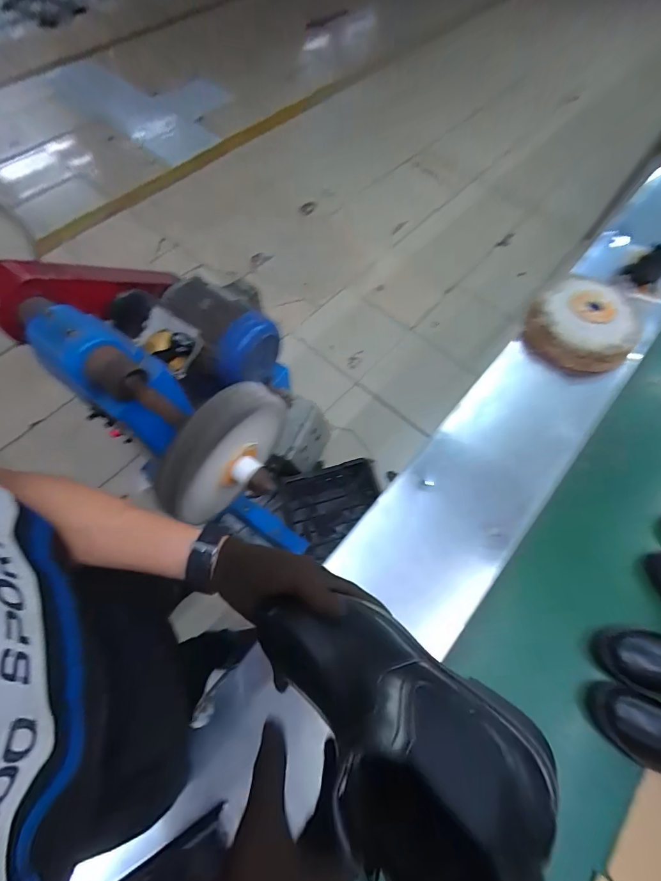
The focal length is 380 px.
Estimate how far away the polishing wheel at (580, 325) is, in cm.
82.7
